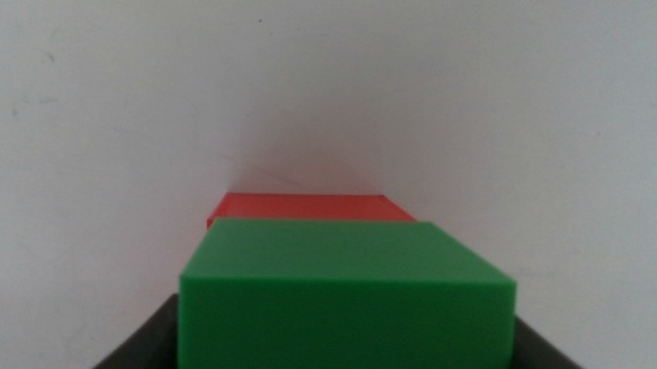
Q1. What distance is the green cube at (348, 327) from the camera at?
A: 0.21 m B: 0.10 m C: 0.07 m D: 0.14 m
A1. B

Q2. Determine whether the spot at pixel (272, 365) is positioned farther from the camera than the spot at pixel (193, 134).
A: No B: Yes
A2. A

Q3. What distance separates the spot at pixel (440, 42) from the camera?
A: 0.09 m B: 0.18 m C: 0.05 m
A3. B

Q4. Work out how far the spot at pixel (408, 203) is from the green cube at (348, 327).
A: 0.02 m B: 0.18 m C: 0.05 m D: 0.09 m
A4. D

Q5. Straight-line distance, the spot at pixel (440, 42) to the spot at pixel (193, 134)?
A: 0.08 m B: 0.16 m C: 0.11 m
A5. A

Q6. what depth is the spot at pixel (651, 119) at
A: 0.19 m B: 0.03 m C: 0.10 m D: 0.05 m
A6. A

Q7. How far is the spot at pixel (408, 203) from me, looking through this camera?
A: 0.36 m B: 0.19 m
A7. B

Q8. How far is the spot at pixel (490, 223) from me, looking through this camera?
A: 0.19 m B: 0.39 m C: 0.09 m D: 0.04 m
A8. A

